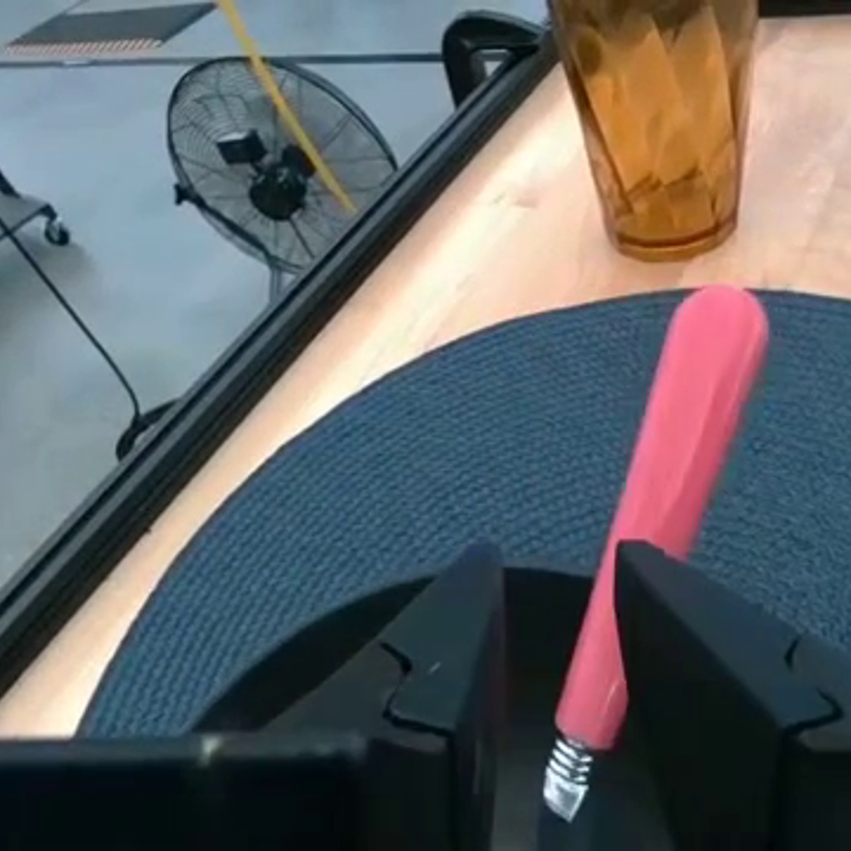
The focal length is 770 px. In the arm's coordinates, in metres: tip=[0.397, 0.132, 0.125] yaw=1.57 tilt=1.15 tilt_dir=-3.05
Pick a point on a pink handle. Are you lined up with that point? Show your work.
Pink handle: pixel (719, 327)
Where the gripper would land if lowered straight down: (601, 752)
Offset right in the picture ≈ 0.036 m
Offset up in the picture ≈ 0.056 m
Picture right, in the arm's axes = (cos(yaw), sin(yaw)) = (cos(1.57), sin(1.57)) = (0.001, 1.000)
Picture up, in the arm's axes = (-sin(yaw), cos(yaw)) = (-1.000, 0.001)
Move = offset right × picture right + offset up × picture up = 0.036 × (0.001, 1.000) + 0.056 × (-1.000, 0.001) = (-0.056, 0.036) m
Target = tip + move = (0.397, 0.132) + (-0.056, 0.036) = (0.341, 0.168) m
Distance to move = √((-0.056)² + 0.036²) = 0.067 m
Lined up (within 0.02 m)? 0.067 ≥ 0.02, so no
